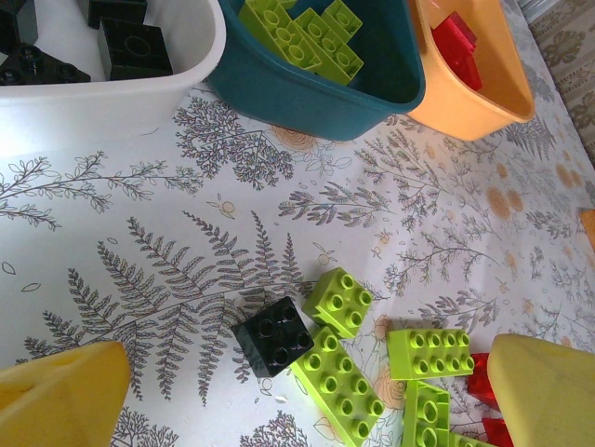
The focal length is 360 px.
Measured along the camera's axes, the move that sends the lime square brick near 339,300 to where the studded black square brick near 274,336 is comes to 3.7 cm left, 1.4 cm down and 2.6 cm back.
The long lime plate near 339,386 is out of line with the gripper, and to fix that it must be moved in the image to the left.
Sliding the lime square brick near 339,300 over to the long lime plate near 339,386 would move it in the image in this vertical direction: down.
